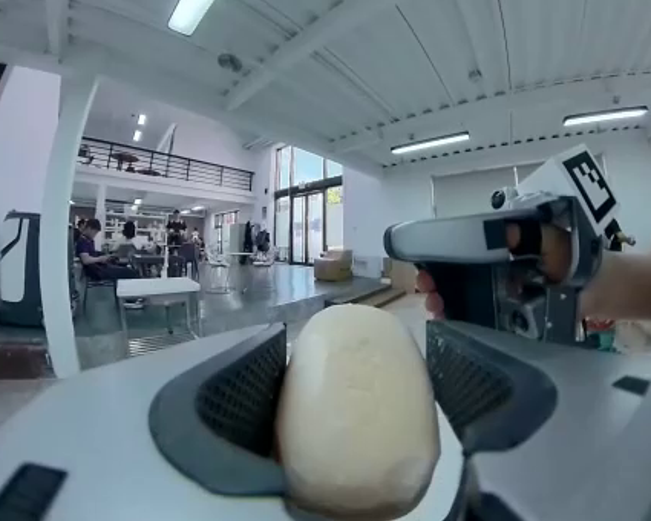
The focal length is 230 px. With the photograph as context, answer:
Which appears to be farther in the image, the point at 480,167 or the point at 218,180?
the point at 218,180

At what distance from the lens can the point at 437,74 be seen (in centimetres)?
164.9

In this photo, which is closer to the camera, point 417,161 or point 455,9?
point 455,9

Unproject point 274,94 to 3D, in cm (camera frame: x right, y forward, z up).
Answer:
(-62.0, 216.7, 184.3)

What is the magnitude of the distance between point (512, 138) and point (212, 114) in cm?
459.3

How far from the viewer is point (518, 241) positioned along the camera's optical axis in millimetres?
124

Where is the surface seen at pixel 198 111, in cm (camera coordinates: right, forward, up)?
(-144.3, 204.1, 155.5)

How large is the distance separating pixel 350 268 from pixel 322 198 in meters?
2.029

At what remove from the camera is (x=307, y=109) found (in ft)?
8.227

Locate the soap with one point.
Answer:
[357,411]

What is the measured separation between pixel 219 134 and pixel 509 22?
757.0 cm

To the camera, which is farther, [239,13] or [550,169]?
[239,13]

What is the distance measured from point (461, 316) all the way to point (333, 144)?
148.96 inches

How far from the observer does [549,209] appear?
11.5cm

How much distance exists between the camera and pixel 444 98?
2.050m

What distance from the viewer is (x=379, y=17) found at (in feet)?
3.527

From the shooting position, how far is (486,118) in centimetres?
235.7

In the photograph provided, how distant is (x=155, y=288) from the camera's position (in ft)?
5.915
